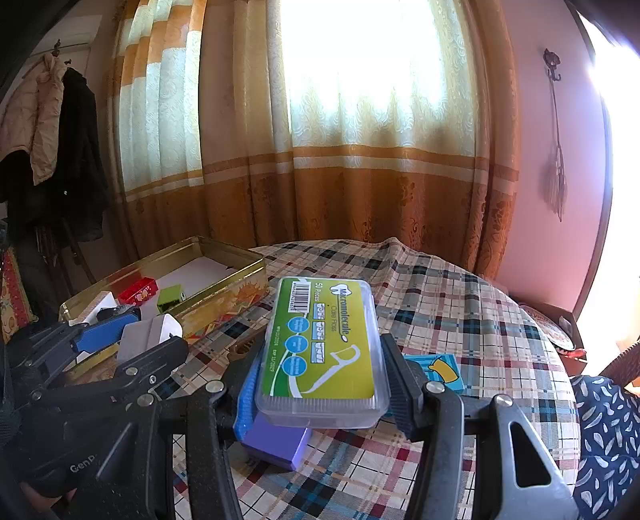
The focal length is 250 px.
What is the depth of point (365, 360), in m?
0.10
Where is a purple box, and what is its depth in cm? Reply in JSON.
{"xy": [281, 447], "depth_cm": 12.9}
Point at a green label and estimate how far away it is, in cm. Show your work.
Location: (319, 343)
Edge pixels: (271, 337), (367, 339)
Size in the image = sqrt((367 - 271)**2 + (339 - 337)**2) = 96 px
Actual size ~ 4.2 cm
Depth = focal length * actual size / size in the image = 250 * 4.2 / 96 = 10.9 cm
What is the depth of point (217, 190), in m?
0.71
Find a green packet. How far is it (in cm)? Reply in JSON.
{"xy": [323, 374], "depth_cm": 8.9}
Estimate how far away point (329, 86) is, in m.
0.54
